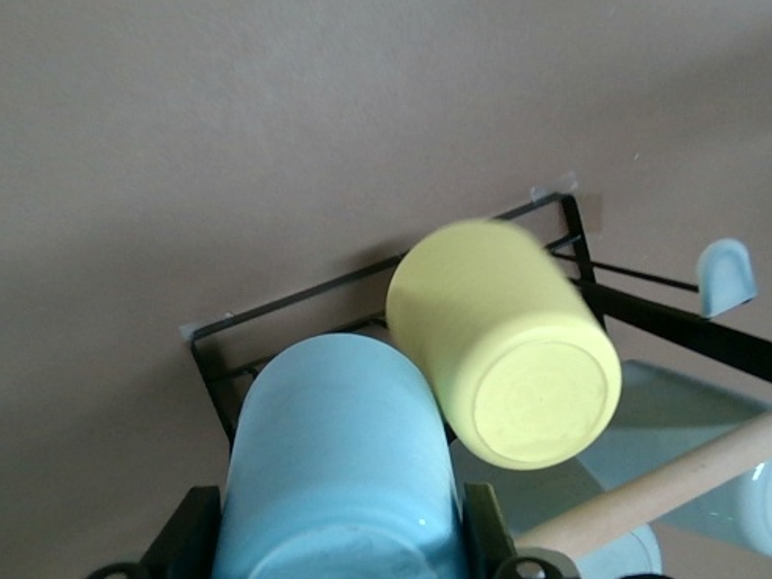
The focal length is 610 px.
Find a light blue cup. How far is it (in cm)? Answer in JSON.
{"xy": [341, 557], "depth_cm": 12.2}
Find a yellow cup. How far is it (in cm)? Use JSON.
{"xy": [509, 345], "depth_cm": 19.0}
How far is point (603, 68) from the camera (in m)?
0.354
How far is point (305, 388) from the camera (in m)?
0.171
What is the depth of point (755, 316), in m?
0.423
